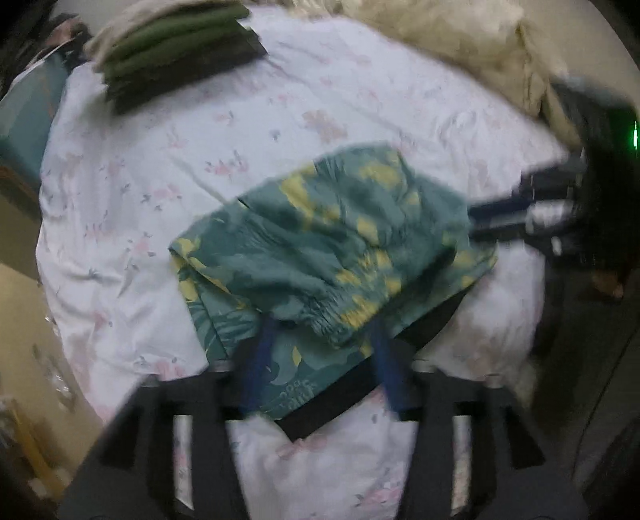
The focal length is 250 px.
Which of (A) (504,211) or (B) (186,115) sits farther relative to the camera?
(B) (186,115)

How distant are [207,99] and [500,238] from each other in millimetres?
449

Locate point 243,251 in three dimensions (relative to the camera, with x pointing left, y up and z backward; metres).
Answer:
(0.071, 0.006, -0.218)

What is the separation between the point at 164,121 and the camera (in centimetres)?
29.7

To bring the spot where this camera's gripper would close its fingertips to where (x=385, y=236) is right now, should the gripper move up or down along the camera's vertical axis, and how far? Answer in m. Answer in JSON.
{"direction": "up", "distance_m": 0.055}

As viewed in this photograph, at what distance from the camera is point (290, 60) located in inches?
14.93

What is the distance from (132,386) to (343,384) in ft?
0.680

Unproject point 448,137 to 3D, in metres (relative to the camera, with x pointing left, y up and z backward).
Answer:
(-0.216, 0.204, -0.342)

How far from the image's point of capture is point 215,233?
223 mm

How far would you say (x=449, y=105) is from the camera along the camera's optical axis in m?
0.384

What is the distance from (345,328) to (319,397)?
0.068 m

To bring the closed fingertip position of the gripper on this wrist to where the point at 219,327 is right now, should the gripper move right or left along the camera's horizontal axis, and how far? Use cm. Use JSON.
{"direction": "left", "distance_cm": 8.9}

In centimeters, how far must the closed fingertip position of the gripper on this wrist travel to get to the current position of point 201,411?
8.2

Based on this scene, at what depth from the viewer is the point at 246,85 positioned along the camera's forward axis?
34.8 centimetres

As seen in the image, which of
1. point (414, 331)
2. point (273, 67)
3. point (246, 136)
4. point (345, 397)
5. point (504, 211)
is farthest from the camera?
point (273, 67)

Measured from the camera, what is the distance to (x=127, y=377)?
6.45 inches

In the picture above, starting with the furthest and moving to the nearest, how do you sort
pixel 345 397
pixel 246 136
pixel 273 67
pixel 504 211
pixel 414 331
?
pixel 273 67
pixel 246 136
pixel 414 331
pixel 345 397
pixel 504 211

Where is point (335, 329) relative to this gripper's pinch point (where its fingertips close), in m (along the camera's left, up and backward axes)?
(-0.013, -0.026, -0.071)

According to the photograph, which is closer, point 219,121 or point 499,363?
point 499,363

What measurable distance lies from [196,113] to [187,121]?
22mm

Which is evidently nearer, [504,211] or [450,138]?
[504,211]

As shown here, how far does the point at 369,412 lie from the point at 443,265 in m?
0.162

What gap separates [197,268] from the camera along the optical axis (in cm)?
20.8

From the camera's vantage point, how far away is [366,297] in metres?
0.209

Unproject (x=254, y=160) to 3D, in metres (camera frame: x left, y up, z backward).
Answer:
(0.084, 0.123, -0.289)

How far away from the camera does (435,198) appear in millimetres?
256

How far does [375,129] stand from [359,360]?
0.317 meters
